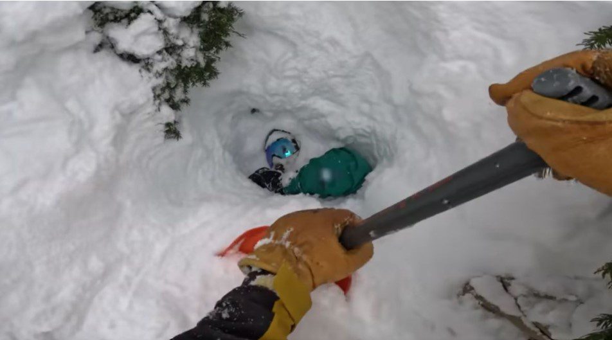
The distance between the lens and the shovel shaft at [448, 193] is 83.7 cm.
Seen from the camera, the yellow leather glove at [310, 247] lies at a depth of 102.7 cm.
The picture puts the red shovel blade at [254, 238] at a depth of 119.6 cm.
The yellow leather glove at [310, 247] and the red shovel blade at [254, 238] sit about 19.5 cm from each other.
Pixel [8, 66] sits 103.3 cm from the camera.
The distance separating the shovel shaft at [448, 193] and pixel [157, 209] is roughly 60.3 cm.
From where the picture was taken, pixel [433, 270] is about 120.6 cm away.
